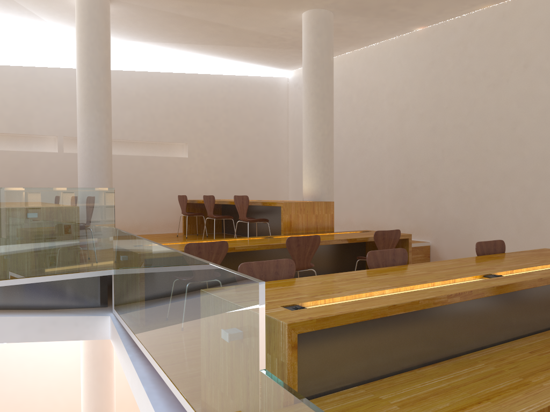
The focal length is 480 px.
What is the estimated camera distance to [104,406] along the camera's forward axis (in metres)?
6.21

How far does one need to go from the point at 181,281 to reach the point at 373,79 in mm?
6186

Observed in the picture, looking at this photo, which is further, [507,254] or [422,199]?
[422,199]

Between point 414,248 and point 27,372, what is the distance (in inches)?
245

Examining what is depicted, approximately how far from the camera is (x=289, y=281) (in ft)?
8.58

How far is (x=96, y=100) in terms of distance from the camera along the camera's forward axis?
608 centimetres

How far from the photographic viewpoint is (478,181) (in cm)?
621

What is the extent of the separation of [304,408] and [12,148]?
748cm

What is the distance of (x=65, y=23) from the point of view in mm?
7072

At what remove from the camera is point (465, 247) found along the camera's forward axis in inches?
252

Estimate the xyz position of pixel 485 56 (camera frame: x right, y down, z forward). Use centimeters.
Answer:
(270, -192, 610)

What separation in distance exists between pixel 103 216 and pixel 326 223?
267 centimetres

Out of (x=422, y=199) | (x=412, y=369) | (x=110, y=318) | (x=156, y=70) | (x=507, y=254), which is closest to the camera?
(x=412, y=369)

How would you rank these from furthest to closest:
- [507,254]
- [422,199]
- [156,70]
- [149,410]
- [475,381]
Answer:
[156,70] > [422,199] > [507,254] > [149,410] > [475,381]

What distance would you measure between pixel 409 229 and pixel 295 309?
5575 mm

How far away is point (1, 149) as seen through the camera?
7.36 metres

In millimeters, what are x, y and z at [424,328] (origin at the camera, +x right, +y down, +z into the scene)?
(687, 563, 2194)

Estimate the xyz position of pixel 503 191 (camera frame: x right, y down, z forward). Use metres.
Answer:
(2.84, -0.18, 5.92)

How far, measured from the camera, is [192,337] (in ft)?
7.86

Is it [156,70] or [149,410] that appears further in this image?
[156,70]

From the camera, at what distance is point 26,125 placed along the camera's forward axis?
7347 mm

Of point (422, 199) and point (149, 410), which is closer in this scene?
point (149, 410)

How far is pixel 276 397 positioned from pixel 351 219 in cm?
687
